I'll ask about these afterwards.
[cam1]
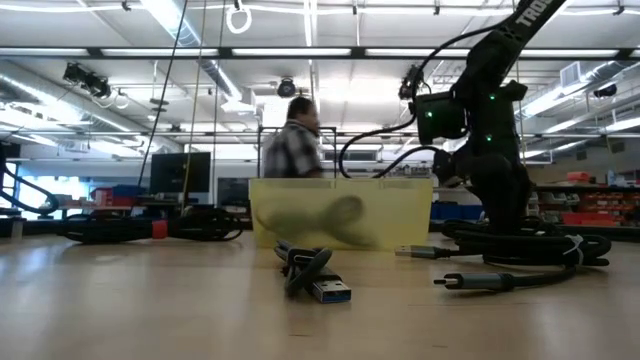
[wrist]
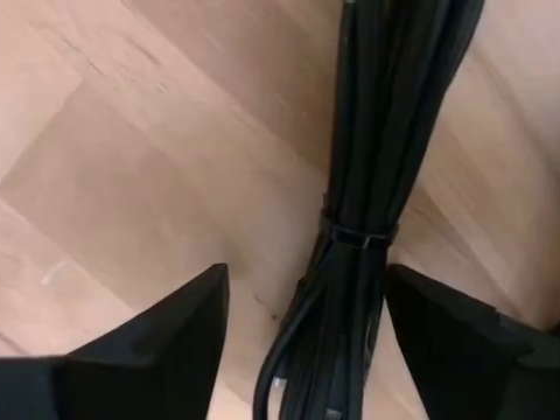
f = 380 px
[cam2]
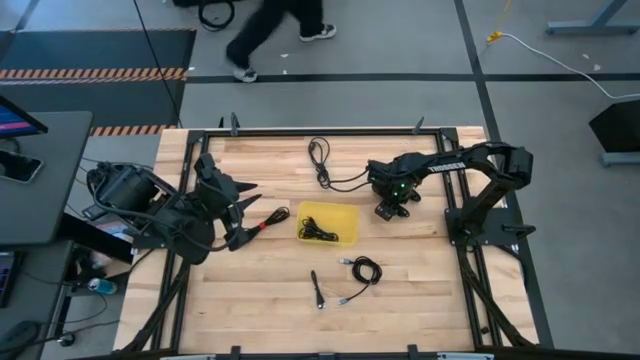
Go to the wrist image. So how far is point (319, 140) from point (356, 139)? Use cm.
about 1.2 cm

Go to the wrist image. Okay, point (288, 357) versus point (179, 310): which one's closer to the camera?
point (179, 310)

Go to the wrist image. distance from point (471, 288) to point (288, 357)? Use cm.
about 5.4 cm

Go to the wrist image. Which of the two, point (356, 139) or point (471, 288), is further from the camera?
point (471, 288)

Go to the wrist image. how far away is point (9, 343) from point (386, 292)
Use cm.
about 12.3 cm

